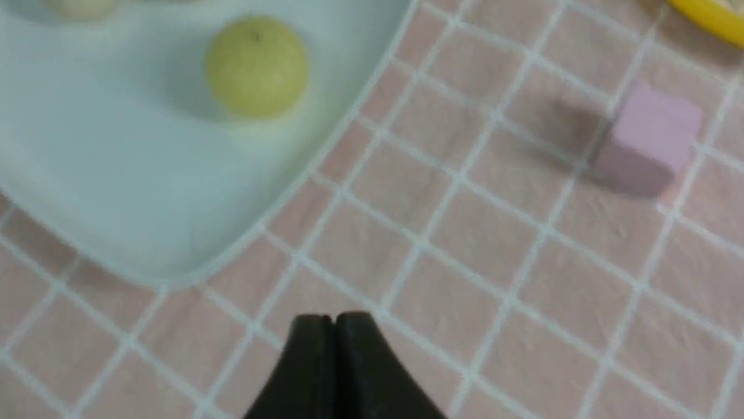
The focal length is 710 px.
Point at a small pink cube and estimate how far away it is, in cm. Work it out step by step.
Position in the image: (642, 158)
Edges: (625, 191), (673, 96)
Size in the image = sqrt((673 - 625)^2 + (191 - 96)^2) = 106 px
Real size: about 5.1 cm
Depth = focal length * real size / size in the image = 710 * 5.1 / 106 = 34.2 cm
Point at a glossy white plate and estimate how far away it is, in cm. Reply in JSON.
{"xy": [71, 105], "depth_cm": 41.0}
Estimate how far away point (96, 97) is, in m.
0.41
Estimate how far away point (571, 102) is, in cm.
39.0
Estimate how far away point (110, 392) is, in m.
0.35
